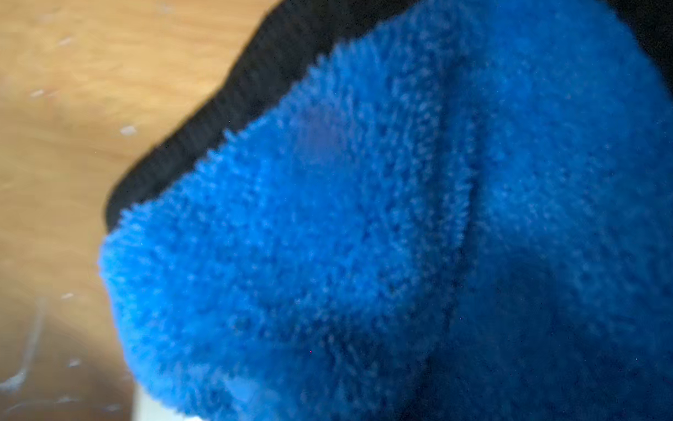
The spot at (459, 91) is how far from the camera?
Around 2.9 inches
Can you measure the spot at (38, 161) to the spot at (127, 405)?
Around 4.0 inches
Looking at this photo, is the spot at (540, 71) farther from the camera than the spot at (38, 161)? Reply YES or NO.
NO
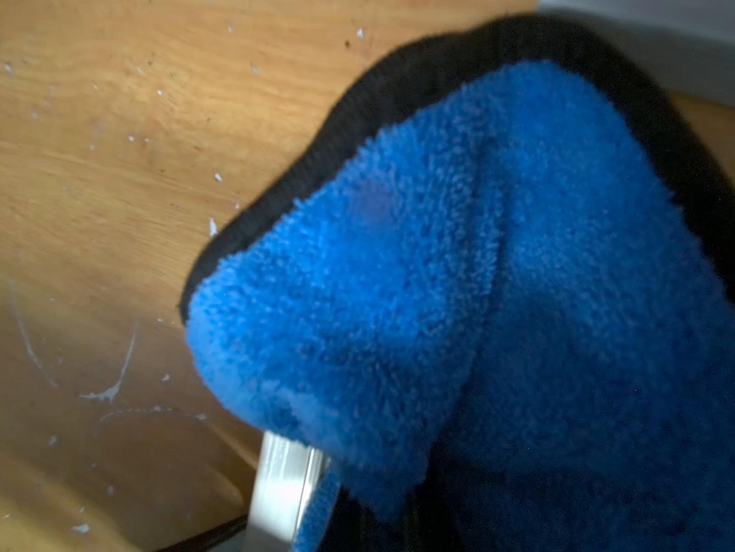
The spot at (266, 255) is how far from the camera?
Around 2.9 inches
Can you measure the spot at (21, 387) to the spot at (297, 252)?
Around 8.2 inches
Looking at this photo, is the spot at (297, 252) farther from the camera than the spot at (37, 474)? Reply YES or NO.
NO
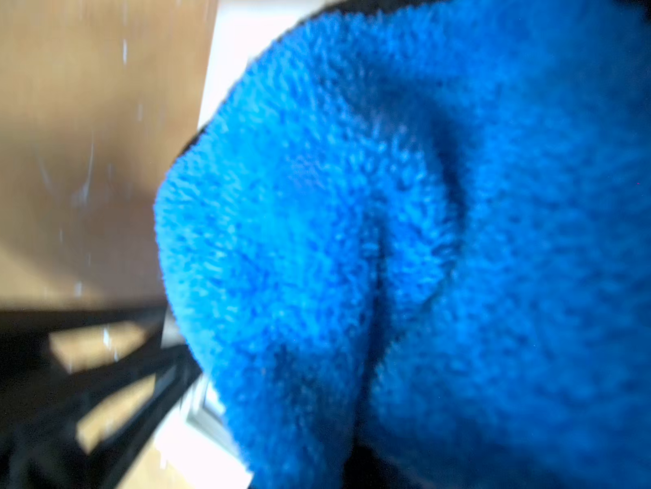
The spot at (13, 161) is how far from the camera?
Around 8.6 inches
Can you measure the spot at (212, 195) to the spot at (95, 71)?
Around 7.5 inches
Looking at this photo, is the spot at (212, 195) farther from the camera than the spot at (95, 71)? Reply YES or NO.
NO
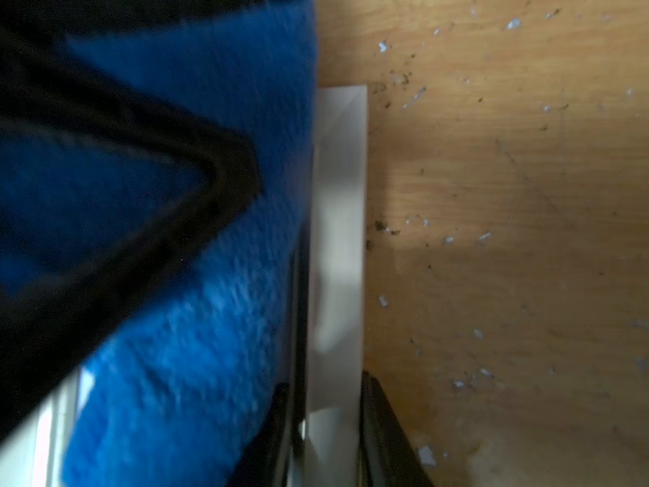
The spot at (524, 238) is how far from the camera?
Around 3.9 inches
Can you measure the spot at (387, 113) to the spot at (460, 460)?
Around 4.6 inches
